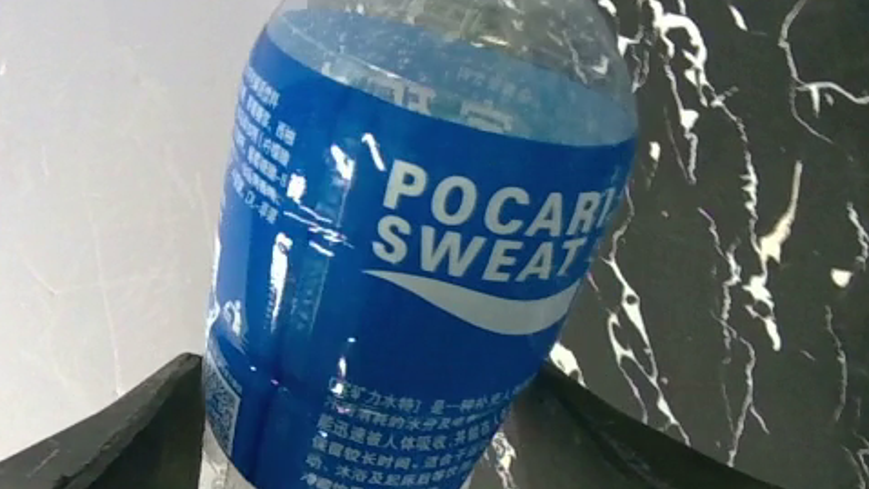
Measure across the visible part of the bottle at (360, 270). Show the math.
Real size ~ 5.9 cm
Endpoints: (215, 253), (574, 297)
Apparent size = sqrt((574 - 215)**2 + (297 - 253)**2) = 362 px
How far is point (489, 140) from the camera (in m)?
0.092
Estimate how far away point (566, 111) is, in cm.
9.6
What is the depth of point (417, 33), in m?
0.097
